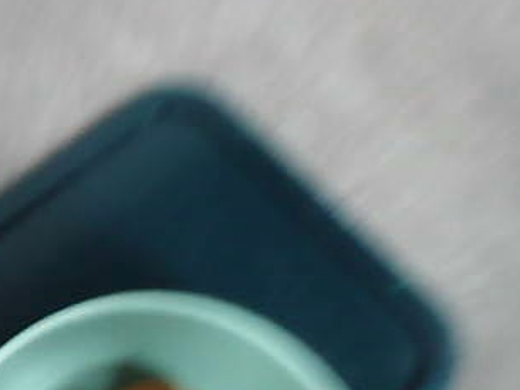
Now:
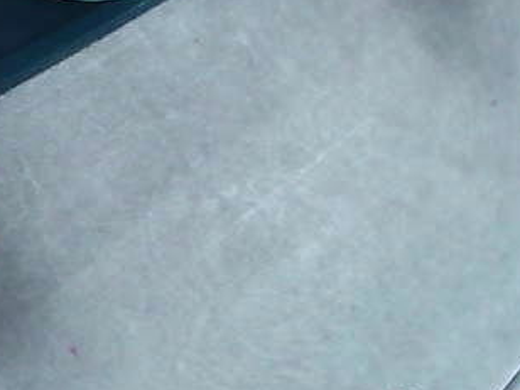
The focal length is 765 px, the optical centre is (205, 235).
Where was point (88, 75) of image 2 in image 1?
out of view
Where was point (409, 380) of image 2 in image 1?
out of view
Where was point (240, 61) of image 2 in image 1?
out of view
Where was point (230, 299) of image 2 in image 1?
out of view
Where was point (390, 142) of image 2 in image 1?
out of view
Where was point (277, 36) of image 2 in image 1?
out of view
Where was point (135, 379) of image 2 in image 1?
out of view
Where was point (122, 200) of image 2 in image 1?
out of view
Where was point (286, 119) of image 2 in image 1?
out of view
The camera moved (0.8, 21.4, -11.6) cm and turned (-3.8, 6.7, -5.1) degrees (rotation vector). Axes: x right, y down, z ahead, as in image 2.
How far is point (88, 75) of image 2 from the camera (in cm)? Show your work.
Match in image 1: out of view, so can't triangulate
Depth ≈ 34.2 cm
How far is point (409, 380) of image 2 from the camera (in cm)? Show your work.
Match in image 1: out of view, so can't triangulate
Depth ≈ 35.7 cm
